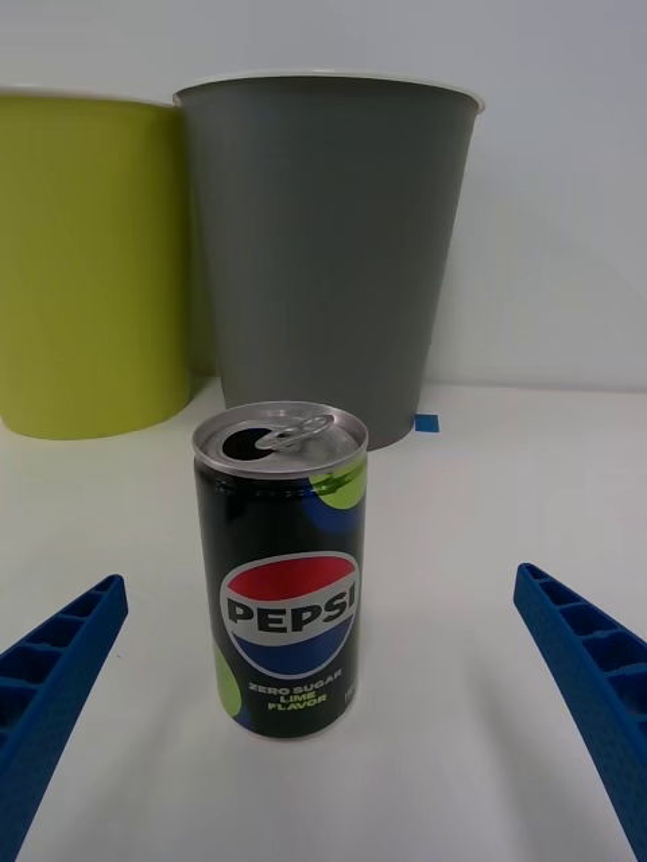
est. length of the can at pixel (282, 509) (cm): 11.2
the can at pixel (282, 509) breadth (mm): 47
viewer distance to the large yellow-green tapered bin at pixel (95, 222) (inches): 13.5
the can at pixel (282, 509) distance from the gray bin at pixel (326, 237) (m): 0.219
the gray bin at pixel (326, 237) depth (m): 0.310
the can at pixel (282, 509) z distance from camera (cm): 13.9
